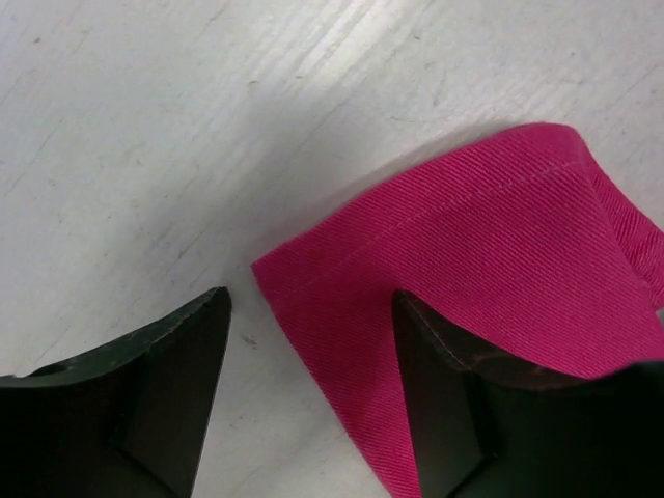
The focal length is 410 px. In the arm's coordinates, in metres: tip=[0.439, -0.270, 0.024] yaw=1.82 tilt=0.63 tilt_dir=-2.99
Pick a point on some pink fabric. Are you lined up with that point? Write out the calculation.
Pink fabric: pixel (510, 232)
Spot straight below the gripper: (309, 298)
Gap right in the image ≈ 0.068 m
Gap up in the image ≈ 0.025 m
Image right, in the arm's axes = (cos(yaw), sin(yaw)) = (cos(1.82), sin(1.82)) = (-0.247, 0.969)
Image up, in the arm's axes = (-sin(yaw), cos(yaw)) = (-0.969, -0.247)
Move = gap right * image right + gap up * image up = 0.068 * (-0.247, 0.969) + 0.025 * (-0.969, -0.247) = (-0.041, 0.060) m
Target = tip + move = (0.439, -0.270) + (-0.041, 0.060) = (0.398, -0.210) m
Length of the move = sqrt((-0.041)^2 + 0.060^2) = 0.073 m
Lined up (within 0.02 m)? 0.073 >= 0.02, so no
